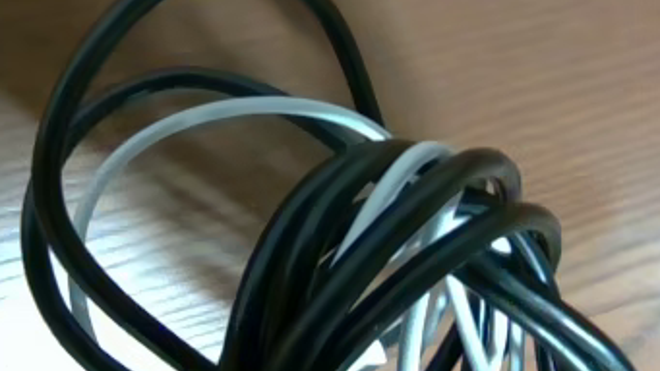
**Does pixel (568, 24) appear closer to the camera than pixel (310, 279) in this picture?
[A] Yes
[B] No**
B

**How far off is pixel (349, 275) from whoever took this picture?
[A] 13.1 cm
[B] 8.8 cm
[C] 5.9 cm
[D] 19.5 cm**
B

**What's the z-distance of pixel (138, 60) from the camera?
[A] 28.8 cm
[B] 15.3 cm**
B

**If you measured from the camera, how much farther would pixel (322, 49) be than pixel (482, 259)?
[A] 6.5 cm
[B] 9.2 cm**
A

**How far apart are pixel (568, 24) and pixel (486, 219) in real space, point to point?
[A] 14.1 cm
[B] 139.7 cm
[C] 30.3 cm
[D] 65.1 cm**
A

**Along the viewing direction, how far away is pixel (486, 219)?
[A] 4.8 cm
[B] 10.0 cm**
B

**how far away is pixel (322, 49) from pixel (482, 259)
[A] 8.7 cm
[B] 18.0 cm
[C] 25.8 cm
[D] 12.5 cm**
A

